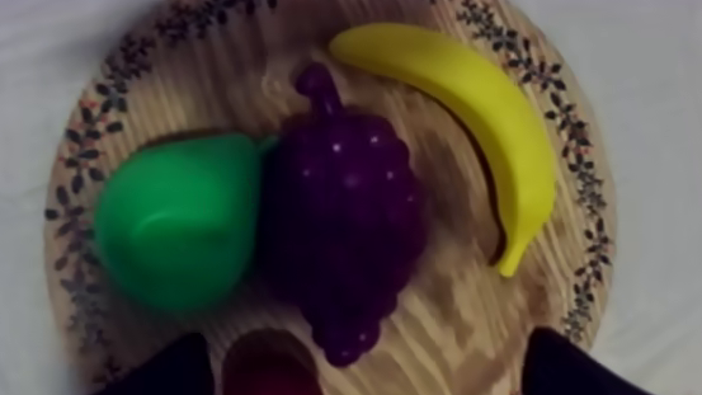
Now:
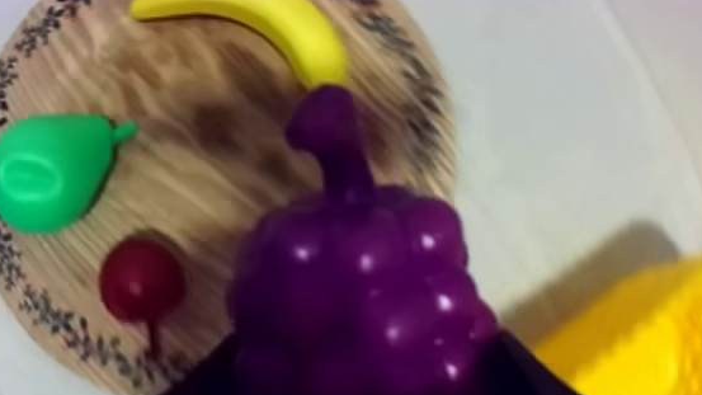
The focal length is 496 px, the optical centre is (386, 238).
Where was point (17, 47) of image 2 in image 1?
[158, 28]
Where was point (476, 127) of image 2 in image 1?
[619, 298]
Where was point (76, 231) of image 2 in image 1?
hidden
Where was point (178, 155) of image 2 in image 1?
hidden
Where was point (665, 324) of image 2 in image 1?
out of view
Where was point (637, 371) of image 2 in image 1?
out of view
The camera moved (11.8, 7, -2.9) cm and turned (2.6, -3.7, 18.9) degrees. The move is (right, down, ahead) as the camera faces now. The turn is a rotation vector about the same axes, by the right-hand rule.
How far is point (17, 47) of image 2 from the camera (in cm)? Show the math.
In image 1: (158, 28)
Lens distortion: too large to triangulate
Estimated depth ≈ 23.1 cm
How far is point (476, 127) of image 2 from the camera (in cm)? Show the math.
In image 1: (619, 298)
Lens distortion: too large to triangulate
Estimated depth ≈ 31.4 cm
